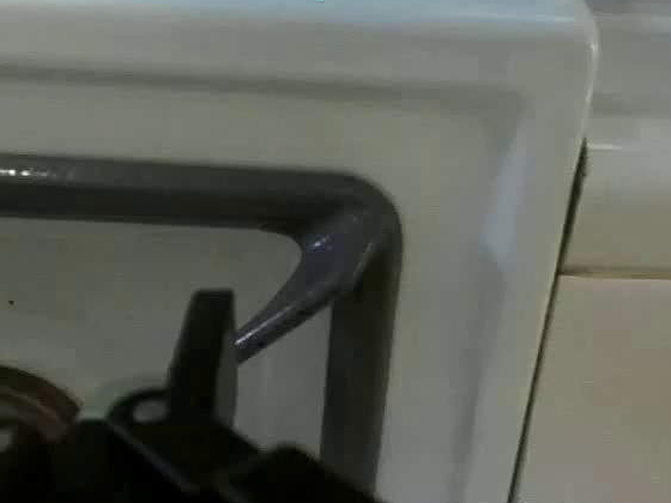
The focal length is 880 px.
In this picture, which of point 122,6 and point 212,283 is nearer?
point 122,6

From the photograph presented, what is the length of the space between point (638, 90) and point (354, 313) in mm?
124

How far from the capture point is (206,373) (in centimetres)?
12.6

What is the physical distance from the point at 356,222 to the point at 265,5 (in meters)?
0.063

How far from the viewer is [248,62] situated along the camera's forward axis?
0.222 meters

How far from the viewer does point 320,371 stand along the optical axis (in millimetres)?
284

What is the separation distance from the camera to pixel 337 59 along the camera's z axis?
0.223 metres

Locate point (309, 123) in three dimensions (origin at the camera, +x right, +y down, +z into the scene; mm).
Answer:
(-7, -34, 234)

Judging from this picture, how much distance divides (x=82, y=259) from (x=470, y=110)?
125 millimetres

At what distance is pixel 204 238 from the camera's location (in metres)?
0.264

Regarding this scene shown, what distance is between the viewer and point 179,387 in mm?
122

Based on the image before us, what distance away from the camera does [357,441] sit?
0.284m

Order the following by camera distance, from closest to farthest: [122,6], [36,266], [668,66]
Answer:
[122,6]
[36,266]
[668,66]

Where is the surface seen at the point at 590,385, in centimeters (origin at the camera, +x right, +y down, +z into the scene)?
(7.9, 4.1, 27.8)

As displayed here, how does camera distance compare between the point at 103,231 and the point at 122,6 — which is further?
the point at 103,231

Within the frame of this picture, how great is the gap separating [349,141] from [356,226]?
0.023m

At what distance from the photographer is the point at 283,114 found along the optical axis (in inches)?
9.15
